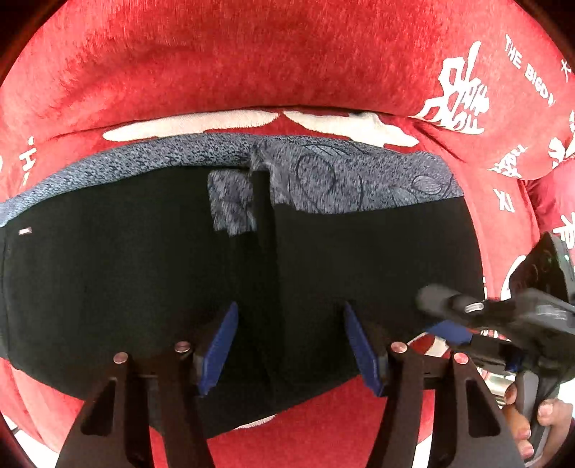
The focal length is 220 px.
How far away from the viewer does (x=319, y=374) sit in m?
0.12

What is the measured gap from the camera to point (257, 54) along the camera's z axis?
0.448 ft

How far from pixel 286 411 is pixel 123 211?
200mm

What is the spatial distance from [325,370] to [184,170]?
0.583ft

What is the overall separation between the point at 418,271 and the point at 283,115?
19.2 centimetres

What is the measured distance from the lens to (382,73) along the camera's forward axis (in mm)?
160

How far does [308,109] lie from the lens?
20.7 centimetres

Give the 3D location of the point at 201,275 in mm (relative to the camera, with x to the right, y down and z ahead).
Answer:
(-59, 22, 143)

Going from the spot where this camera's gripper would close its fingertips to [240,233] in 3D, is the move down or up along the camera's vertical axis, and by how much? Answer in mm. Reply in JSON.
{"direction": "up", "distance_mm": 42}

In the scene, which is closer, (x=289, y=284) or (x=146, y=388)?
(x=146, y=388)

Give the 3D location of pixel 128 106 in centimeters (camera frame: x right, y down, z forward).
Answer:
(-16.5, -14.2, 15.0)

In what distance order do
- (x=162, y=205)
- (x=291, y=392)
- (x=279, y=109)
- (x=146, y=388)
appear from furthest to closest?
(x=279, y=109) → (x=162, y=205) → (x=291, y=392) → (x=146, y=388)

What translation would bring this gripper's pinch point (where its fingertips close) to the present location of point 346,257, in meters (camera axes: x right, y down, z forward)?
(0.039, -0.026, 0.015)

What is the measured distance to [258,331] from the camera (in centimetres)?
12.9

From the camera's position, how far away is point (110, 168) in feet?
0.44

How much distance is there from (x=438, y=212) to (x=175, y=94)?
0.28 meters

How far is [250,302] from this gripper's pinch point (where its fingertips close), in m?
0.03

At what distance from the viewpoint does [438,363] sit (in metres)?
0.07

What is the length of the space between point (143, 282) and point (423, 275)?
8.47 inches

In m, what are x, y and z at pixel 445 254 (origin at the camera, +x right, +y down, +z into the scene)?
(0.148, 0.010, 0.170)

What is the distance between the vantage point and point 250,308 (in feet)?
0.44

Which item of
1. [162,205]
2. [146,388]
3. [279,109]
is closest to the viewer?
[146,388]

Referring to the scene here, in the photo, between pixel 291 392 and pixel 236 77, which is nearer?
pixel 291 392

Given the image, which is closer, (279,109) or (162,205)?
(162,205)

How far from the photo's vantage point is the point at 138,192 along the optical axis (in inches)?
5.89

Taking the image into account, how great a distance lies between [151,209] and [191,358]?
0.12 m

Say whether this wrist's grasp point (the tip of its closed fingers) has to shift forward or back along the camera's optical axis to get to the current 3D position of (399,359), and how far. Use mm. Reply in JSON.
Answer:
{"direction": "back", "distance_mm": 62}
